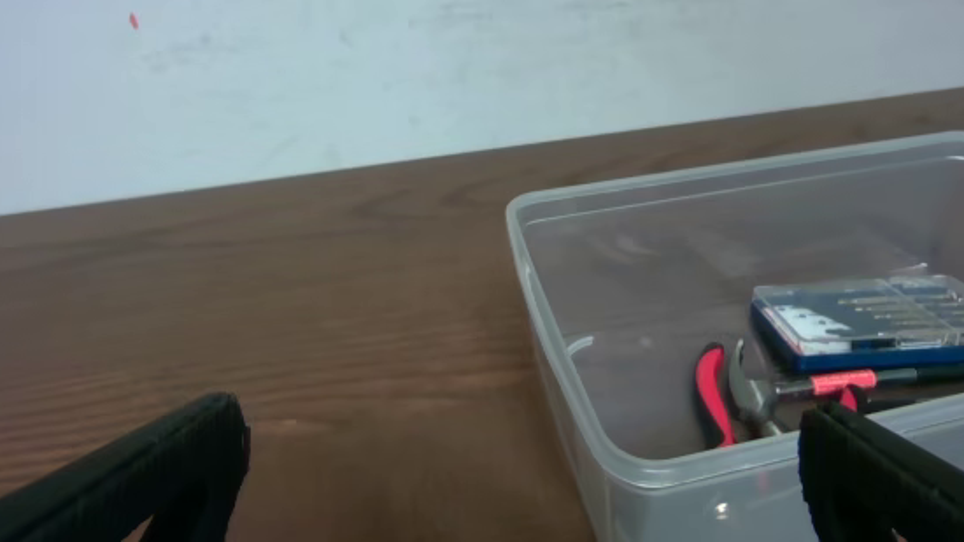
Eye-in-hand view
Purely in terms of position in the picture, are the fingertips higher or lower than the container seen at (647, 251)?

The fingertips are lower in the picture.

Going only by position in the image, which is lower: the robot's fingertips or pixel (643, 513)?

Pixel (643, 513) is lower in the image.

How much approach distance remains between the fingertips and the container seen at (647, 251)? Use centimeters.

About 25 cm.

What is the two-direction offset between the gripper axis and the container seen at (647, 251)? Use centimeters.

It's 8 cm right and 10 cm down in the gripper's frame.

